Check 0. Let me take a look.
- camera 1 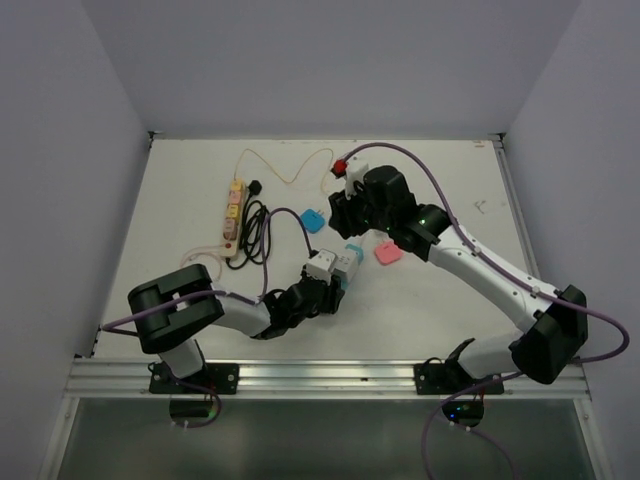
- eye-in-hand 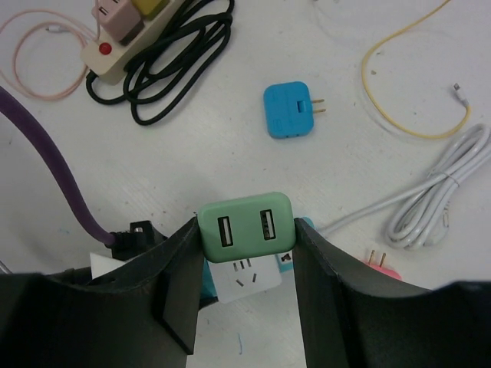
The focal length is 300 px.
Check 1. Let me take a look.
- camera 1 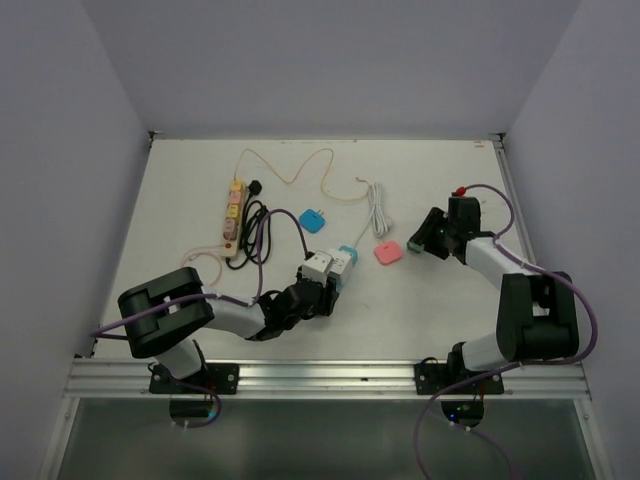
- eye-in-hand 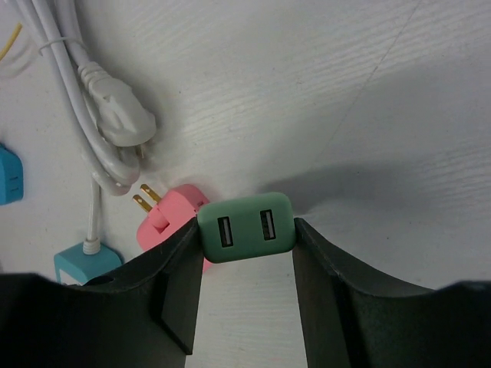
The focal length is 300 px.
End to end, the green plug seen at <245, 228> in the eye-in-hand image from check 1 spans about 40 millimeters.
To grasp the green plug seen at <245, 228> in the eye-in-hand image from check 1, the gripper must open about 27 millimeters.
